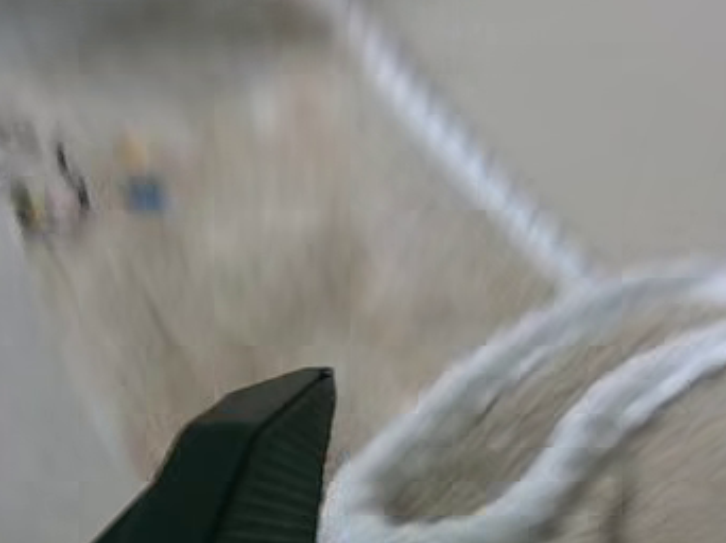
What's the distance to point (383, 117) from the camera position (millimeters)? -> Around 232 millimeters.
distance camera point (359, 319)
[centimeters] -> 17.7 centimeters.
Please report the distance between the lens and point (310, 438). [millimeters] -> Depth: 94 millimeters.
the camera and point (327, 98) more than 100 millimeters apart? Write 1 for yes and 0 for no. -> 1
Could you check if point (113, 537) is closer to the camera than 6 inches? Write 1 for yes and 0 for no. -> 1
